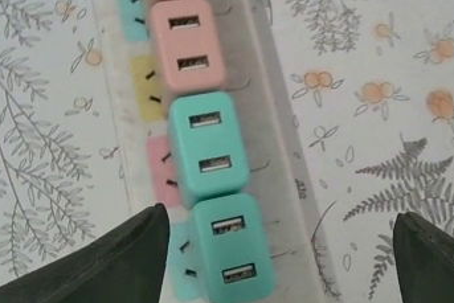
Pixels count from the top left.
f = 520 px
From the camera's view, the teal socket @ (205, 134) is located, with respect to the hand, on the left.
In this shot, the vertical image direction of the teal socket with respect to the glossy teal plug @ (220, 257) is up.
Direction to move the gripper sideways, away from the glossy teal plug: right.
